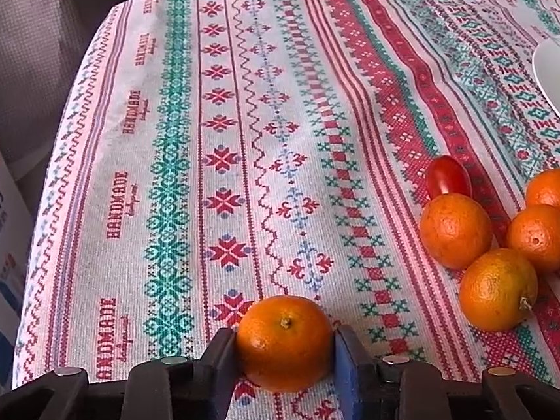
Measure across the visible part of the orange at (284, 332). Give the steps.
True span ~ 3.0 cm
Opposite edges: (284, 295), (284, 392)
Apparent span = 392 - 295 = 97 px
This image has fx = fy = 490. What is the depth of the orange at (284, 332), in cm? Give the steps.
Depth = focal length * true span / apparent span = 490 * 3.0 / 97 = 15.2 cm
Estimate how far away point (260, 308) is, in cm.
14.9
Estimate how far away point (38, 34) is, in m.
0.43
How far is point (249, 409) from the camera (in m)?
0.15
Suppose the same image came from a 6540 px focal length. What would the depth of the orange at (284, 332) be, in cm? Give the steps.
Depth = focal length * true span / apparent span = 6540 * 3.0 / 97 = 202.3 cm
